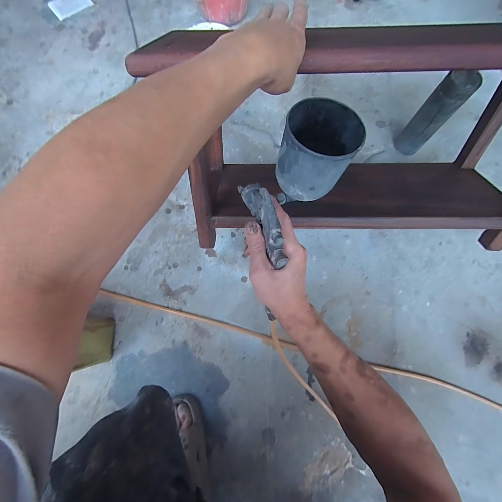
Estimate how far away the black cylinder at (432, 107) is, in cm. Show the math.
Opposite edges: (477, 70), (398, 152)
Real span ≈ 28.5 cm
Apparent span = √((477 - 398)² + (152 - 70)²) = 114 px
Focal length ≈ 240 px
Distance = focal length · real span / apparent span = 240 · 28.5 / 114 = 60.0 cm
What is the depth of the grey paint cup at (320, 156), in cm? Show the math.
Opposite edges: (313, 97), (313, 201)
Real span ≈ 11.4 cm
Apparent span = 201 - 97 = 104 px
Distance = focal length · real span / apparent span = 240 · 11.4 / 104 = 26.3 cm
